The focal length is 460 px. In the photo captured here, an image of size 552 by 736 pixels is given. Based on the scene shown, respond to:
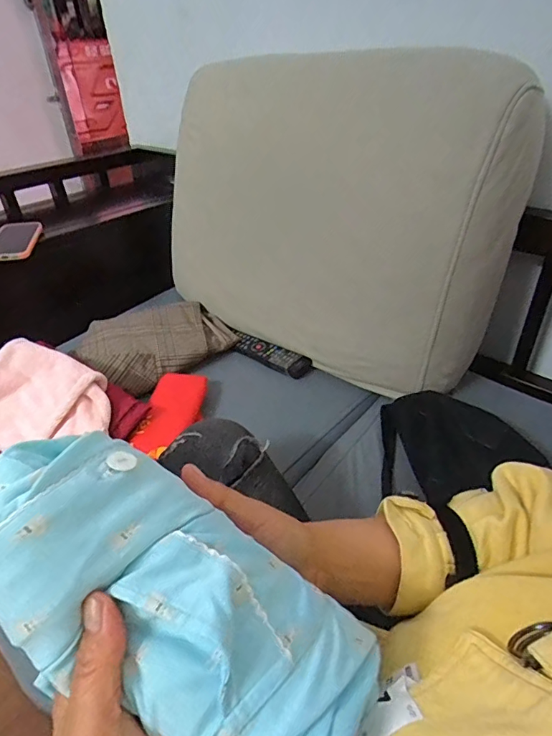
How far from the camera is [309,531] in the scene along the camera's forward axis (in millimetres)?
314

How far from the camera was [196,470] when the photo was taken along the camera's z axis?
287mm

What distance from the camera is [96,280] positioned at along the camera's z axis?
1005mm

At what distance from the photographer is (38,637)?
0.204 metres

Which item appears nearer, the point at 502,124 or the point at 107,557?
the point at 107,557

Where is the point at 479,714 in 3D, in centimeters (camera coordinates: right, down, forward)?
(9.7, 16.5, 21.6)

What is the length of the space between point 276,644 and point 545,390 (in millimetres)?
799

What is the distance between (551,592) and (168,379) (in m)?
0.672

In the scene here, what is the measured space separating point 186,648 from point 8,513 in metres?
0.102

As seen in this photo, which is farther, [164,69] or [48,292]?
[164,69]

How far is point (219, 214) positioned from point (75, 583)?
0.830 metres

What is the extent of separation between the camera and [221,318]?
102.4 cm

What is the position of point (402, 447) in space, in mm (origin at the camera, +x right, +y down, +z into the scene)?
(190, 120, 687)

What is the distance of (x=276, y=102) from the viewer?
827 millimetres

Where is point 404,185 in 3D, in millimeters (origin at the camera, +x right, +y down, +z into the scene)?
(178, -252, 635)

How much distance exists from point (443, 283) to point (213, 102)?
0.577m

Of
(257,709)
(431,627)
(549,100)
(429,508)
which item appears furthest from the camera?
(549,100)

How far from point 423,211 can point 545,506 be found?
428 millimetres

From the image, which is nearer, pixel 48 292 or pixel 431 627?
pixel 431 627

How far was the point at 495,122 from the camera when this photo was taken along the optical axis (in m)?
0.552

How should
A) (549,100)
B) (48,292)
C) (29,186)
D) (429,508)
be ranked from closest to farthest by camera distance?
(429,508) → (549,100) → (48,292) → (29,186)

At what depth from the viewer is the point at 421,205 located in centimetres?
62.7

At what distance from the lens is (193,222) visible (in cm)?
100.5
